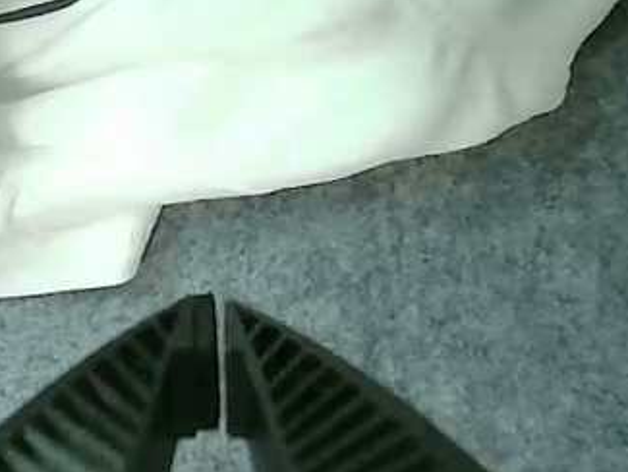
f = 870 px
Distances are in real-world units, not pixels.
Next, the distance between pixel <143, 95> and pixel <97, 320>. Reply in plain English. I'd say 0.066 m.
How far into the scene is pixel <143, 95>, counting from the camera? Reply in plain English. Depth: 0.204 m.
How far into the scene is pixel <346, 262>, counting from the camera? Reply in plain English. It's about 0.219 m away.
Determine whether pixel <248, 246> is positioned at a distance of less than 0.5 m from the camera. Yes
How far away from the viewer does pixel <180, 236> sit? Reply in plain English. I'd say 0.225 m.
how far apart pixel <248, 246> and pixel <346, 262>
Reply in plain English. Somewhere around 0.025 m.
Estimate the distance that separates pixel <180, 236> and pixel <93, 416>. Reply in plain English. That's roughly 0.123 m.
